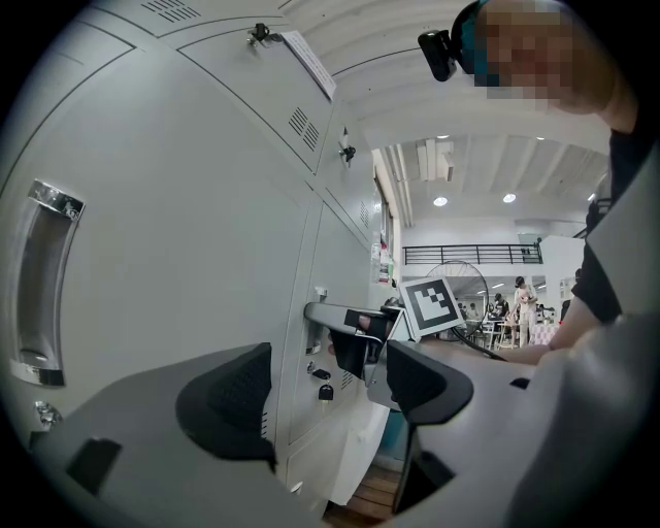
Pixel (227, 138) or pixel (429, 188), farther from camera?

pixel (429, 188)

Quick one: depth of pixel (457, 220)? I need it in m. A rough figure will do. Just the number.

5.10

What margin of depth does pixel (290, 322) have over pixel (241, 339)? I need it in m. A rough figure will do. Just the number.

0.06

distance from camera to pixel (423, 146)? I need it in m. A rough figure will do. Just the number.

3.28

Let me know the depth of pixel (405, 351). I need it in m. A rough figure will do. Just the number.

0.07

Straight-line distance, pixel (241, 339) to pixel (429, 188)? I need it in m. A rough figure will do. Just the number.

6.28

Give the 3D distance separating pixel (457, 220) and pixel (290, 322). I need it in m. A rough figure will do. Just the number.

7.41

